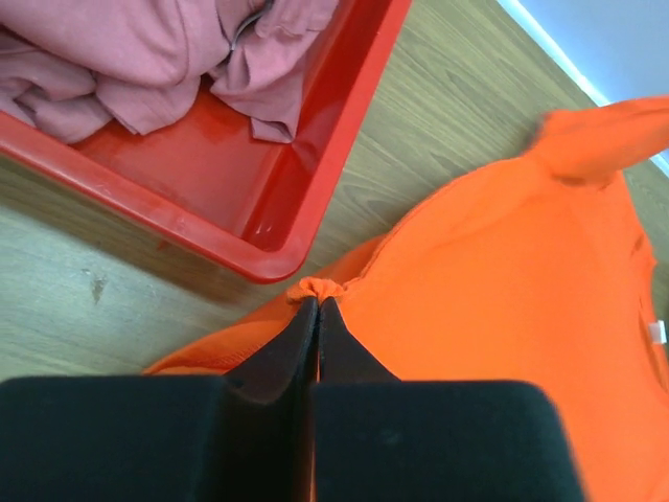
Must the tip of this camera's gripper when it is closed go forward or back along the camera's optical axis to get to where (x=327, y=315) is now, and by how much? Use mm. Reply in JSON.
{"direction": "back", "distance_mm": 25}

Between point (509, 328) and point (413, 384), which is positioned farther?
point (509, 328)

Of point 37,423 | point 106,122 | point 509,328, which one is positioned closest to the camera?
point 37,423

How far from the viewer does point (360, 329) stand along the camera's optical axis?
28.8cm

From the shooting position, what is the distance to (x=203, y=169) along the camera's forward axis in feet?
0.836

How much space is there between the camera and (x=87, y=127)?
21.3 cm

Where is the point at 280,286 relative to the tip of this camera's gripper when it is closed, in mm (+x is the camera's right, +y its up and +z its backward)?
(-31, -1, -123)

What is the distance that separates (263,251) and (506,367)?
27.3cm

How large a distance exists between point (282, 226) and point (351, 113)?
7.5 centimetres

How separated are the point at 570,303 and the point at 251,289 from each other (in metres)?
0.340

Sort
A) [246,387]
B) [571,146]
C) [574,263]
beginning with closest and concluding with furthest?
[246,387], [571,146], [574,263]

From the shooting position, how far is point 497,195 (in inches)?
14.72

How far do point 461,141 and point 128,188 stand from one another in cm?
31.3

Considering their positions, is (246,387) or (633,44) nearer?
(246,387)

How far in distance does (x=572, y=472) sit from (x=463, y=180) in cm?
32.8

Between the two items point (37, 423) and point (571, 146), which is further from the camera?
point (571, 146)

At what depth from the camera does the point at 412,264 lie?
12.69 inches

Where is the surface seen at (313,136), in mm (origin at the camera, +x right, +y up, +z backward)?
(-15, 72, -246)

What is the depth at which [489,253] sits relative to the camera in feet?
1.220

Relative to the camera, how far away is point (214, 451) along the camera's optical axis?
37 mm

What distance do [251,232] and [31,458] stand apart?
229 millimetres

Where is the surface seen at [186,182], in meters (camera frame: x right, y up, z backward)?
(-0.092, 0.045, -0.248)

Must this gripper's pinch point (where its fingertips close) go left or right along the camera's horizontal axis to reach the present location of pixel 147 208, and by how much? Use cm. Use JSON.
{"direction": "left", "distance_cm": 7.0}

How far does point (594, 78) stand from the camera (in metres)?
0.539

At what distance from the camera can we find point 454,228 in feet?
1.138

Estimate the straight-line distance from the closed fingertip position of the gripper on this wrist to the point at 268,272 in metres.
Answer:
0.045

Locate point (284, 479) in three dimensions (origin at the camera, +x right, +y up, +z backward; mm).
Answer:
(-8, -36, -66)
